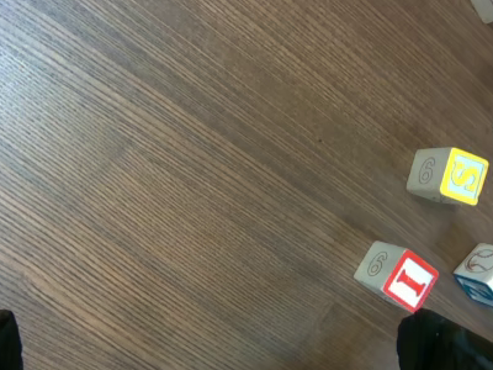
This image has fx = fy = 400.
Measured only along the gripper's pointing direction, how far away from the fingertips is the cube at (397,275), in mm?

118 millimeters.

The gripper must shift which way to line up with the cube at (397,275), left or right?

Right.

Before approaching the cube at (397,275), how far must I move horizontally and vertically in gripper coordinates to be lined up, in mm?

107 millimeters right; 77 millimeters down.

